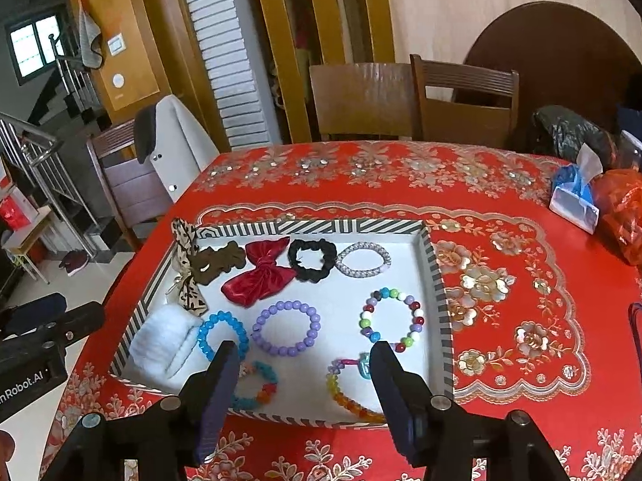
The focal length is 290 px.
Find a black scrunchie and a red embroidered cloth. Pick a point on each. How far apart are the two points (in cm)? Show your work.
Black scrunchie: at (324, 246), depth: about 34.1 cm
Red embroidered cloth: at (539, 301), depth: about 24.5 cm
Difference in the image plane: about 25.9 cm
Depth difference = 34.1 - 24.5 = 9.6 cm
Total distance = sqrt(difference in the image plane^2 + depth difference^2) = sqrt(25.9^2 + 9.6^2) = 27.6 cm
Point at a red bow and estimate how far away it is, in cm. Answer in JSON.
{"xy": [257, 284], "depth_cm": 30.4}
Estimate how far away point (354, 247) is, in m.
0.336
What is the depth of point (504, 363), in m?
0.214
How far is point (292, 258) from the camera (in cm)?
33.6
